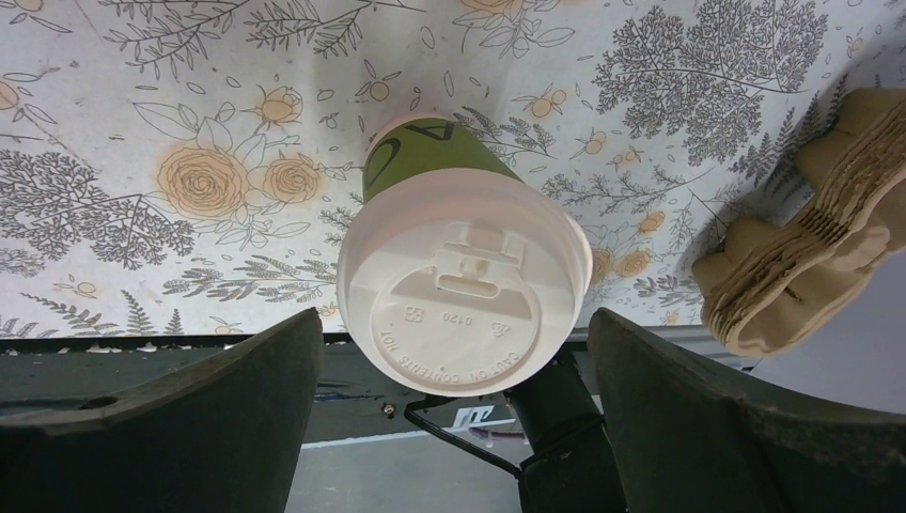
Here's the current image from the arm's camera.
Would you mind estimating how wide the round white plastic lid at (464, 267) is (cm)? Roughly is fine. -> 7
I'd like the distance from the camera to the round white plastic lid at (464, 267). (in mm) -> 127
